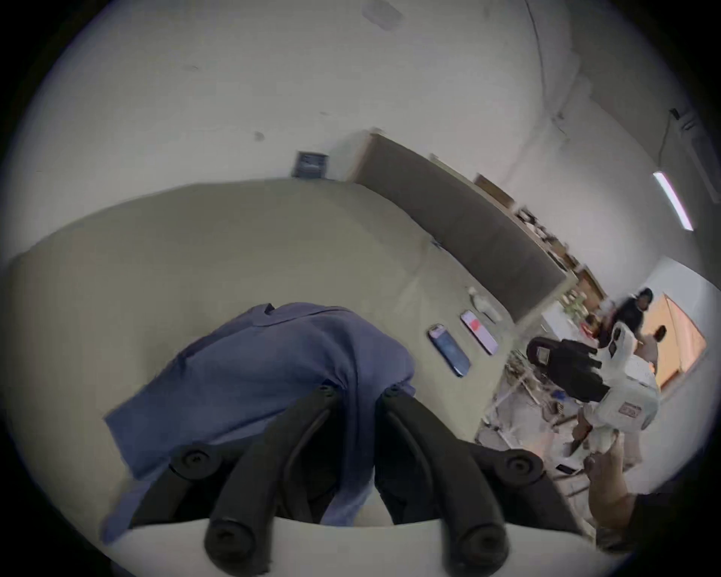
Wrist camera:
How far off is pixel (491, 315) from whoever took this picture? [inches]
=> 27.1 in.
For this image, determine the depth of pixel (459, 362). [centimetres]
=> Somewhere near 49.7 cm.
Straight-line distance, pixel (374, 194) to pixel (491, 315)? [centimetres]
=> Roughly 79.2 cm in a straight line.
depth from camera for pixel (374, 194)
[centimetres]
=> I'd say 102.2 cm.
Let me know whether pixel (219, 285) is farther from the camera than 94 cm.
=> No.
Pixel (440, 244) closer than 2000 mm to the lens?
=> Yes.
